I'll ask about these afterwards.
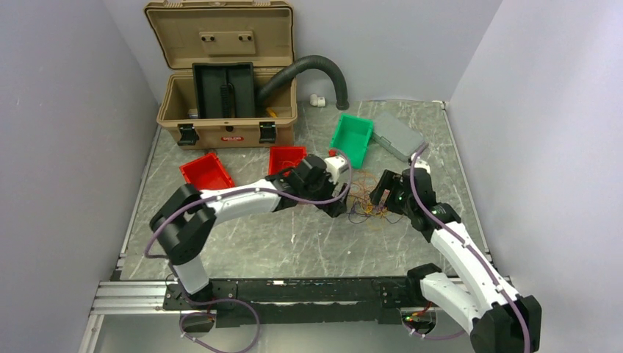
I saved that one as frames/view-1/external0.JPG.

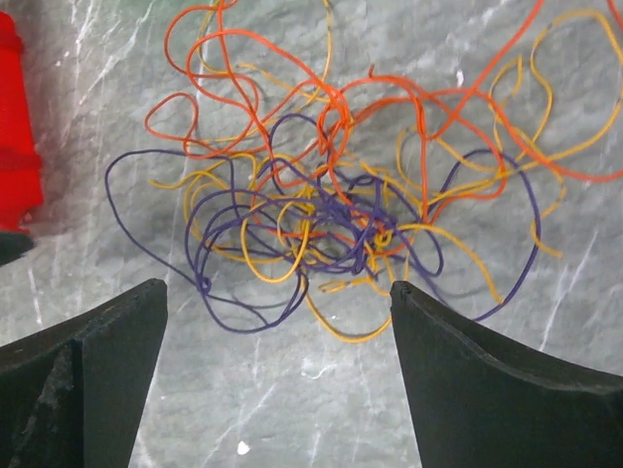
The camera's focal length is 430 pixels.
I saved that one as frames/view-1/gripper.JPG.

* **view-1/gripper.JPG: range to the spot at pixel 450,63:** 0.22 m.
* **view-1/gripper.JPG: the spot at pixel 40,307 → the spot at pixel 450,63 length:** 0.35 m.
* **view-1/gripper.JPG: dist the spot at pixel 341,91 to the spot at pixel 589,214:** 0.14 m.
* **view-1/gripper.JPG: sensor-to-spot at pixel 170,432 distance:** 0.31 m.
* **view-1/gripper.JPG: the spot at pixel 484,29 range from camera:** 0.22 m.
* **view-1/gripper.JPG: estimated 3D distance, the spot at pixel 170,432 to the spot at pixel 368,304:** 0.18 m.
